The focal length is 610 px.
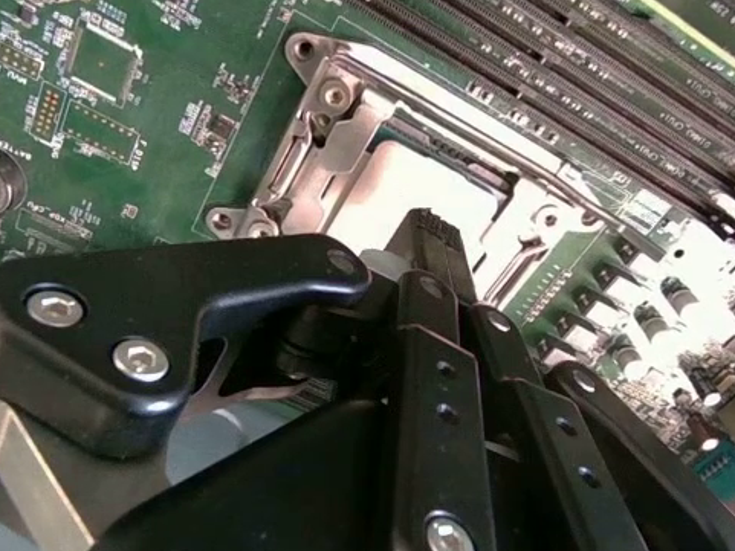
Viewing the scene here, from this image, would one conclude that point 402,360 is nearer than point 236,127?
Yes

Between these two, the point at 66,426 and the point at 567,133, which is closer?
the point at 66,426

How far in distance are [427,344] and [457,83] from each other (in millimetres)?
88

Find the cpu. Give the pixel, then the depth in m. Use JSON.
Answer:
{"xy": [456, 180], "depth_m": 0.166}

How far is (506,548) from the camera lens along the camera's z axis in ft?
0.245

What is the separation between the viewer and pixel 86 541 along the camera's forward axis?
0.062 metres

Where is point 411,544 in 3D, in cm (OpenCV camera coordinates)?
(0.5, 2.8, 6.1)

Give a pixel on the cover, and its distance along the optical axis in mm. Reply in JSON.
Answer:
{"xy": [346, 141], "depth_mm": 161}

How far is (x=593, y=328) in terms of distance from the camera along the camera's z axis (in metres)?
0.191

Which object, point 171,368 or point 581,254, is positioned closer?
point 171,368

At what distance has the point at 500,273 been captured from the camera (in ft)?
0.600

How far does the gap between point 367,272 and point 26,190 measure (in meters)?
0.122

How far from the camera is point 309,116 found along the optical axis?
161mm

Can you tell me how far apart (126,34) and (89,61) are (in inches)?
0.52

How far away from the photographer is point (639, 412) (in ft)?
0.709

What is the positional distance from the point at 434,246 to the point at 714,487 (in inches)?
6.22

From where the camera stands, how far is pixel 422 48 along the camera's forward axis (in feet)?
0.500

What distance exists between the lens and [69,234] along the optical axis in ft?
0.614

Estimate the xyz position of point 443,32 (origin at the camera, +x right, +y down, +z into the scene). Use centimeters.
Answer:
(1.9, -6.0, 15.1)
